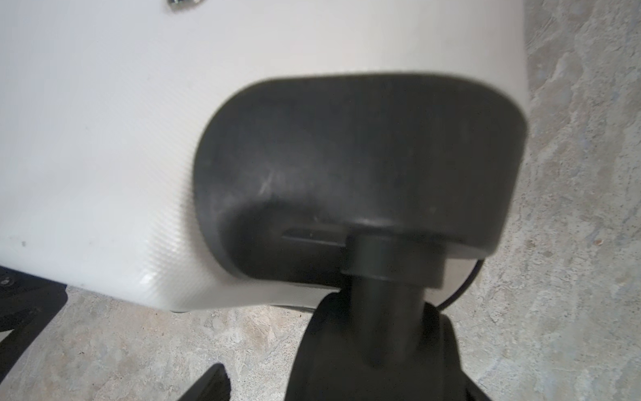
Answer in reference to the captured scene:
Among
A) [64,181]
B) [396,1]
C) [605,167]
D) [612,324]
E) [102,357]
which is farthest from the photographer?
[102,357]

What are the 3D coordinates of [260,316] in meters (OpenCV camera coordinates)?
(-0.064, 0.117, 0.284)

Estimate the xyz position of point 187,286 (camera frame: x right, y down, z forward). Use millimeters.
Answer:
(-37, 23, 76)

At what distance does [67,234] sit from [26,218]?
0.024m

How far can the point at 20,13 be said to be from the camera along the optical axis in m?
0.118

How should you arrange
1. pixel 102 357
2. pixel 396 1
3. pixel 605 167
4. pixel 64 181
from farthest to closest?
pixel 102 357
pixel 605 167
pixel 64 181
pixel 396 1

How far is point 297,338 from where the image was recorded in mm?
265

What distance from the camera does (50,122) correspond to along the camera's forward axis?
0.100m

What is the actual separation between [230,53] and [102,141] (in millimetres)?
49

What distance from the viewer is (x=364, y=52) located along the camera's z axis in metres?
0.064

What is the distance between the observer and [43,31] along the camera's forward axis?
4.39 inches

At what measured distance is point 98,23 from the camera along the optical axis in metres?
0.101

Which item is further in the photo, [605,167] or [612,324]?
[605,167]

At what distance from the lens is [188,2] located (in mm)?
87

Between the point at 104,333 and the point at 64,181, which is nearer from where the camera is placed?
the point at 64,181

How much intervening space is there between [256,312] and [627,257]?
32.1cm

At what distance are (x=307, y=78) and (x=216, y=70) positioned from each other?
0.030 meters

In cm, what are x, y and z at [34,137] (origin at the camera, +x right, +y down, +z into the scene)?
(-10.2, -2.1, 10.2)

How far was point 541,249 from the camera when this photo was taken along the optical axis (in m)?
0.212

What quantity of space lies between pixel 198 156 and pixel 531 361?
10.42 inches

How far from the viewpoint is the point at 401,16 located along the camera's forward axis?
0.210 ft

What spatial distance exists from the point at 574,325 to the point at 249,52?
272 millimetres

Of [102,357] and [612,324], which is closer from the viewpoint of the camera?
[612,324]
